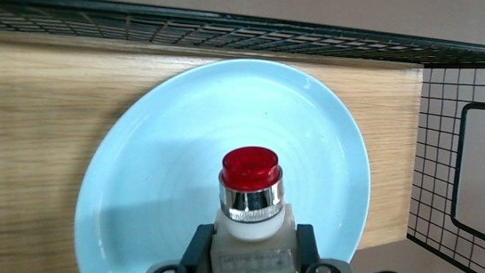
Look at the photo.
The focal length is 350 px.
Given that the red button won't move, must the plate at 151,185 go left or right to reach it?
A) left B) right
B
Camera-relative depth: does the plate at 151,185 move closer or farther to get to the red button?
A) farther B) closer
B
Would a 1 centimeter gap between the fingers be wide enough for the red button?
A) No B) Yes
A
